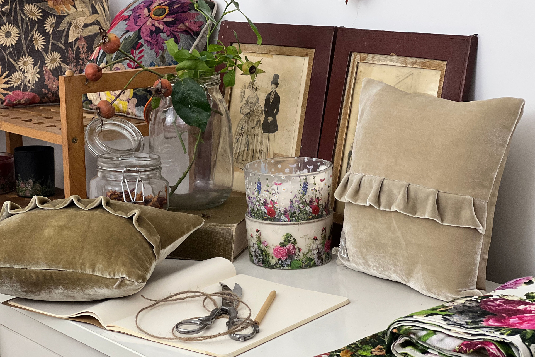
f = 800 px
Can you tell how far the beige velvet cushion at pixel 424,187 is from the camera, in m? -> 1.197 metres
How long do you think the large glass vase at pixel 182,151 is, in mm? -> 237 millimetres
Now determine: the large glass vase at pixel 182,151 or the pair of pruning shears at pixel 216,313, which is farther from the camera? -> The large glass vase
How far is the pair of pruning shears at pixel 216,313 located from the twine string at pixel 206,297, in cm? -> 6.6 centimetres
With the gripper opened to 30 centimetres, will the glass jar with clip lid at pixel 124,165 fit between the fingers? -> Yes
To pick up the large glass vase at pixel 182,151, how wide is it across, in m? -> 0.147 metres
